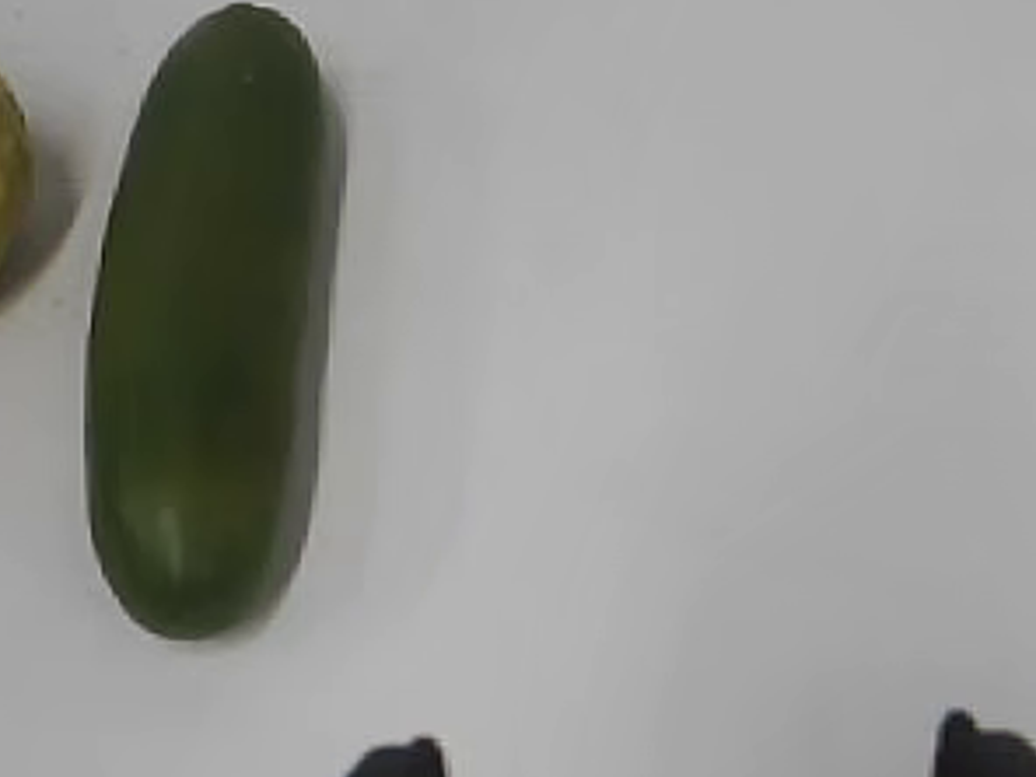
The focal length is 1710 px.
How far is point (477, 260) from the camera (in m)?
0.439
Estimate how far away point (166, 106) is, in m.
0.407
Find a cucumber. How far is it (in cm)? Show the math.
Pixel: (204, 344)
Edge pixels: (95, 310), (322, 331)
Size in the image = sqrt((322 - 95)**2 + (331 - 310)**2) = 228 px
True size ~ 5.4 cm
Depth = focal length * true size / size in the image = 1710 * 5.4 / 228 = 40.5 cm
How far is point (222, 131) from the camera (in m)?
0.402
